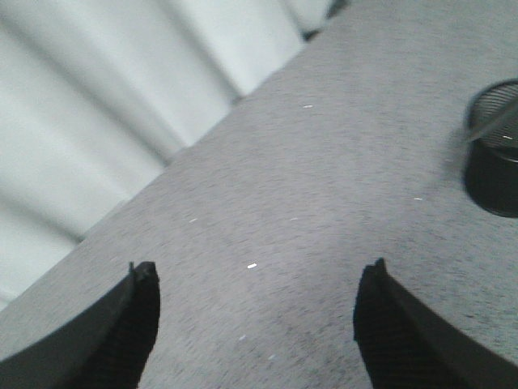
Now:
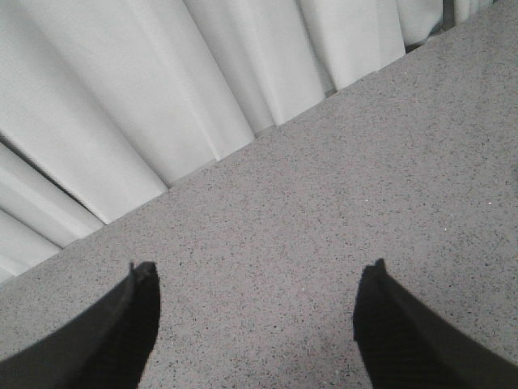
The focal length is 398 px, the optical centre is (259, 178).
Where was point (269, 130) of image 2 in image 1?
[179, 155]
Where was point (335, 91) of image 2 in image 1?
[239, 99]
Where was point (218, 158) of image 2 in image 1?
[127, 198]
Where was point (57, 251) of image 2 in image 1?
out of view
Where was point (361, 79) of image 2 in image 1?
[266, 80]
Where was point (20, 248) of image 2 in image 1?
out of view
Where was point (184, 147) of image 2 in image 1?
[81, 198]
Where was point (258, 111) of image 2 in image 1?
[160, 138]
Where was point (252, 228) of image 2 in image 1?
[177, 277]
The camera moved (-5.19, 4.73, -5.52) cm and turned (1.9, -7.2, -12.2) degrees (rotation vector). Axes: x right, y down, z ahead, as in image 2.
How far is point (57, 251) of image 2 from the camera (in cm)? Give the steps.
Same point in image 1: out of view, so can't triangulate
Depth ~ 59.3 cm
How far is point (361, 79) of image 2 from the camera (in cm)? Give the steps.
Same point in image 1: (266, 80)
Lens distortion: small
Without the rotation = (266, 80) rotated by (-1.9, 7.2, 12.2) degrees = (335, 102)
Disparity in x = 335 - 361 = -26 px
Pixels from centre = 335 - 259 = 76 px
Depth = (focal length * move right - pixels from centre * move ahead) / disparity = (398 * (-5.19) - 76 * (-5.52)) / (-26) = (-2065.62 - (-419.52)) / (-26) = -1646.1 / (-26) = 63.3 cm
